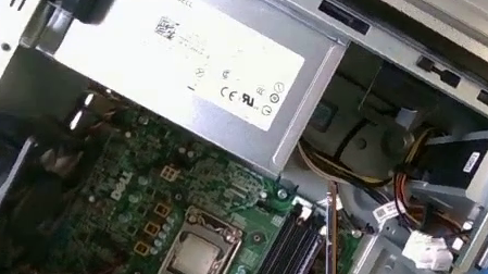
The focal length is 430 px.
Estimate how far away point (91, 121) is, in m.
0.32
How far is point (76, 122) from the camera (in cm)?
30.1
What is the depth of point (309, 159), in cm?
35.9
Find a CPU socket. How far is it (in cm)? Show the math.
Pixel: (196, 263)
Endpoints: (174, 242), (227, 267)
Size in the image = √((227 − 174)² + (267 − 242)²) = 59 px
Real size ≈ 5.0 cm
Distance = focal length × real size / size in the image = 430 × 5.0 / 59 = 36.4 cm
